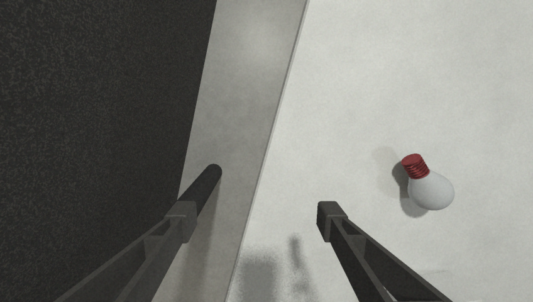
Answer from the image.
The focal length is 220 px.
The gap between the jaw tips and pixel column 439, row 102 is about 204 mm.
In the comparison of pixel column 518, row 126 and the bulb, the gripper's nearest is the bulb.
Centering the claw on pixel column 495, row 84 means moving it 217 mm right and 70 mm up.
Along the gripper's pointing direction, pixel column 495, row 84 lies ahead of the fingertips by 102 mm.
